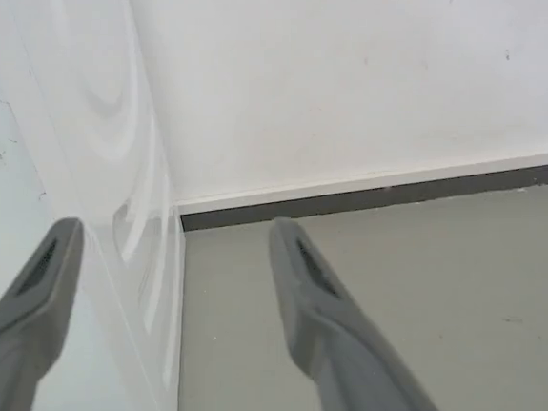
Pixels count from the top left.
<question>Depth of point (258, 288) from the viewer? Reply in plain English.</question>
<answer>In this image, the depth of point (258, 288) is roughly 791 mm.</answer>
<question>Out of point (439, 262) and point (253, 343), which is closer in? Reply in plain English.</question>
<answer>Of point (439, 262) and point (253, 343), the camera is closer to point (253, 343).</answer>
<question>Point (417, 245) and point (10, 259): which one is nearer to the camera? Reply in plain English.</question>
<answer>Between point (417, 245) and point (10, 259), the one that comes first in depth is point (10, 259).</answer>
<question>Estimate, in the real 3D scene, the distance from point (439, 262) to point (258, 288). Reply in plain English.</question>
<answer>distance from point (439, 262) to point (258, 288) is roughly 289 mm</answer>
